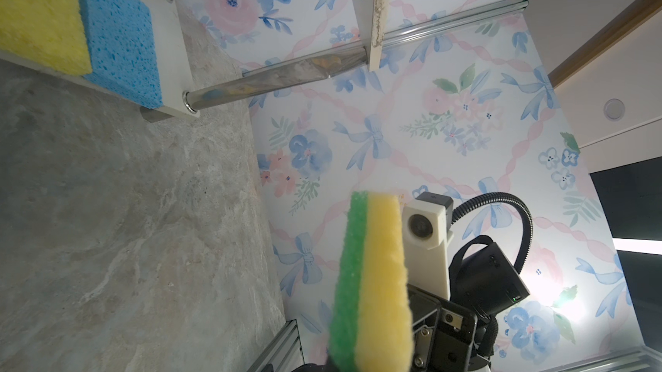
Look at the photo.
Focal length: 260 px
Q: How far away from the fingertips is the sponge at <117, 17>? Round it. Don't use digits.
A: Thirty-six centimetres.
